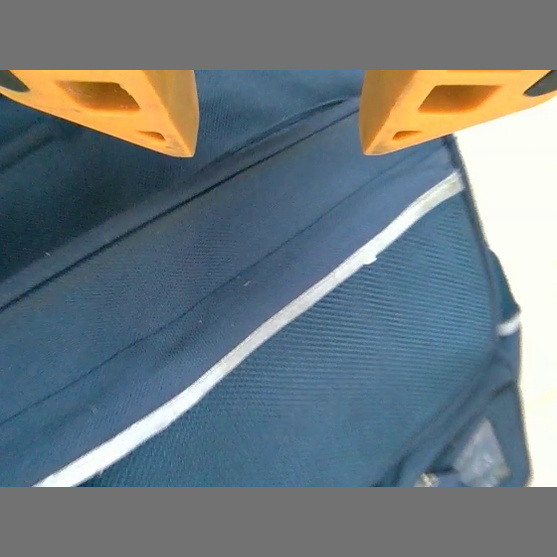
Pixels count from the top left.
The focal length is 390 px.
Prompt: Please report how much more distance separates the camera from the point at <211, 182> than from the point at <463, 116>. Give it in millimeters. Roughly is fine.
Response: 75 mm.

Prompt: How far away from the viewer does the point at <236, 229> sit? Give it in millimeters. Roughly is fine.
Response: 148 mm.

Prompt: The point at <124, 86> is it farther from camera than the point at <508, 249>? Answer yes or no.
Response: No.

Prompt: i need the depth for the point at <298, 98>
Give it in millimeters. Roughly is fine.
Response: 166 mm.

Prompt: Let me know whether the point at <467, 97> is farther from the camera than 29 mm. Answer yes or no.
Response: Yes.

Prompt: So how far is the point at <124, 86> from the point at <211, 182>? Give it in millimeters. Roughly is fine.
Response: 85 mm.

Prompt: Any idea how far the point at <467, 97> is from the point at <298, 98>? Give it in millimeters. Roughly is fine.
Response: 107 mm.

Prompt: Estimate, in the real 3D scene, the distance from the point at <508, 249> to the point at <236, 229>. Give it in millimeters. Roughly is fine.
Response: 297 mm.

